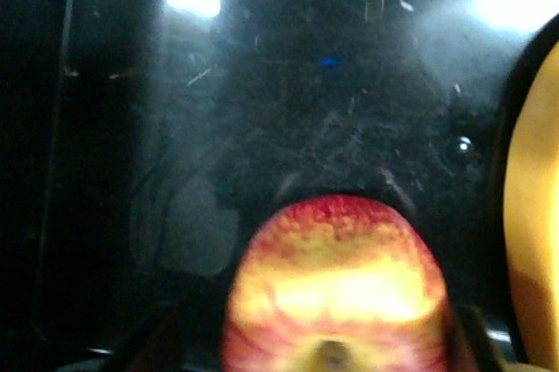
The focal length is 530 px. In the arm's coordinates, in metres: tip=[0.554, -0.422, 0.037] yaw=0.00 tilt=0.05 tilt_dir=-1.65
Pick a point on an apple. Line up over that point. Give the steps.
Apple: at (335, 336)
Going straight down, the gripper lands at: (314, 340)
Offset right in the image ≈ 0.007 m
Offset up in the image ≈ 0.017 m
Image right, in the arm's axes = (cos(yaw), sin(yaw)) = (cos(0.00), sin(0.00)) = (1.000, 0.000)
Image up, in the arm's axes = (-sin(yaw), cos(yaw)) = (0.000, 1.000)
Move = offset right × image right + offset up × image up = 0.007 × (1.000, 0.000) + 0.017 × (0.000, 1.000) = (0.007, 0.017) m
New position = tip + move = (0.554, -0.422) + (0.007, 0.017) = (0.561, -0.405) m
Distance to move = √(0.007² + 0.017²) = 0.018 m
Lined up to begin with (within 0.02 m)? 0.018 < 0.02, so yes
